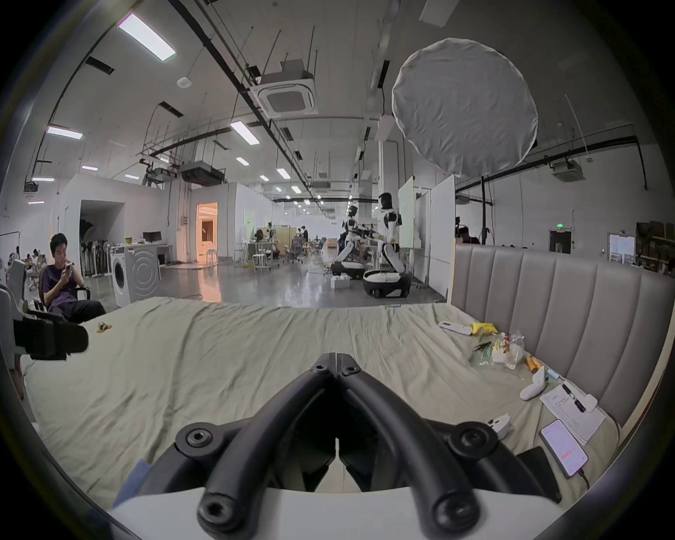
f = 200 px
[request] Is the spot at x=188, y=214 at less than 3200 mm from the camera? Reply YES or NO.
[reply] NO.
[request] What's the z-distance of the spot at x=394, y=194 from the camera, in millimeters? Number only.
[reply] 5836
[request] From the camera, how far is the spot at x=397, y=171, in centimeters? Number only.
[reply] 574.1
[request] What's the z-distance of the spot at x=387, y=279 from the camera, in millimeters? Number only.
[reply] 2807
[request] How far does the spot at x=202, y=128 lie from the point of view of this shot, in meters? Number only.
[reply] 4.046
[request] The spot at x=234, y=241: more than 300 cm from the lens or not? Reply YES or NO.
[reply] YES.
